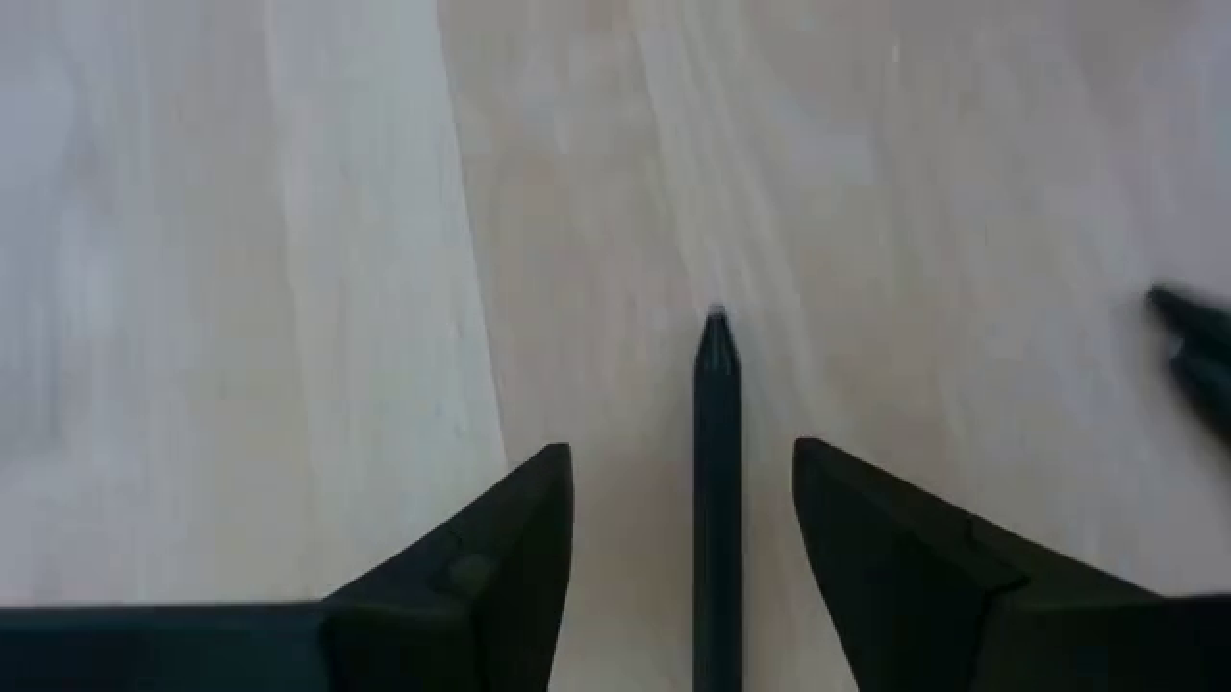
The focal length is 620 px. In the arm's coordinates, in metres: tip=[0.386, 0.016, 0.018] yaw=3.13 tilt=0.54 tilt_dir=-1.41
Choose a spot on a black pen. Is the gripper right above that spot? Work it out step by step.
Black pen: pixel (718, 504)
Where the gripper would land: (680, 460)
Error right in the picture ~ 0.008 m
Error up in the picture ~ -0.009 m
Picture right, in the arm's axes = (cos(yaw), sin(yaw)) = (cos(3.13), sin(3.13)) = (-1.000, 0.012)
Picture up, in the arm's axes = (-sin(yaw), cos(yaw)) = (-0.012, -1.000)
Move = error right * picture right + error up * picture up = 0.008 * (-1.000, 0.012) + (-0.009) * (-0.012, -1.000) = (-0.008, 0.009) m
New position = tip + move = (0.386, 0.016) + (-0.008, 0.009) = (0.378, 0.025) m
Length of the move = sqrt((-0.008)**2 + 0.009**2) = 0.012 m
Lined up (within 0.02 m)? 0.012 < 0.02, so yes
